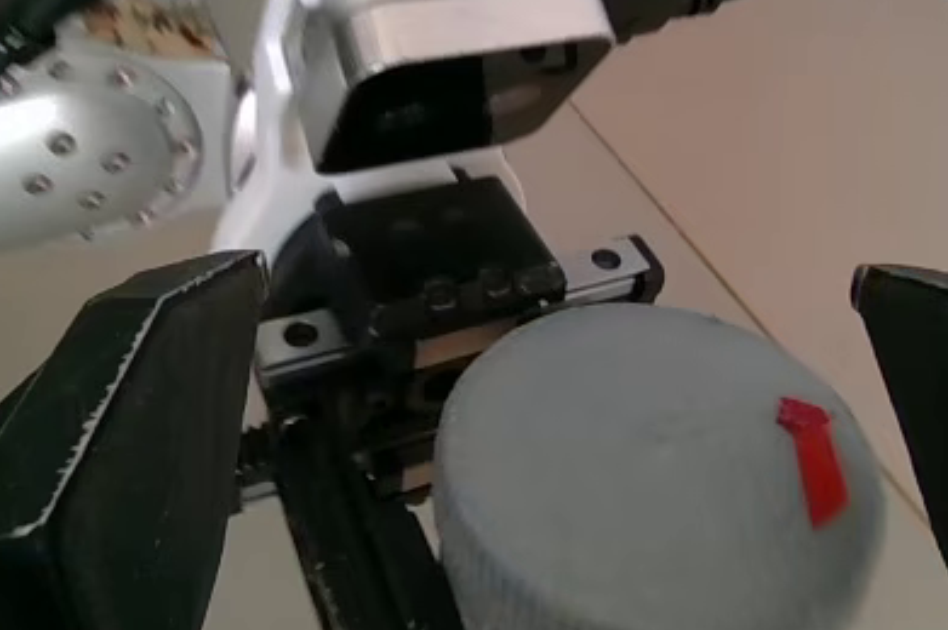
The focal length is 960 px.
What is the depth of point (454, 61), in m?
0.13
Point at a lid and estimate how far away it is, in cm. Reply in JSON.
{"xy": [663, 522], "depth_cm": 9.4}
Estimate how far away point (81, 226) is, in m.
0.21
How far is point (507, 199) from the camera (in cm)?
17.4
